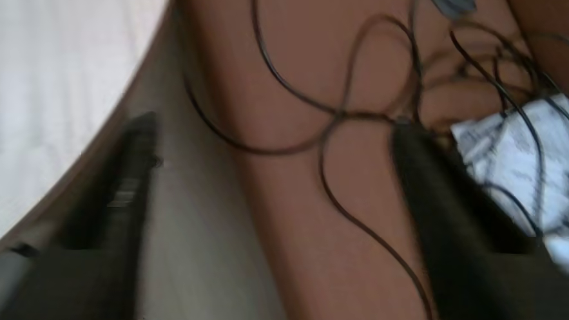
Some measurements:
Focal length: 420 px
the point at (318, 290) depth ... 0.541 meters
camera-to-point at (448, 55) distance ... 0.671 meters
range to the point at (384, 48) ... 0.638 meters
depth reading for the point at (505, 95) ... 0.652 meters
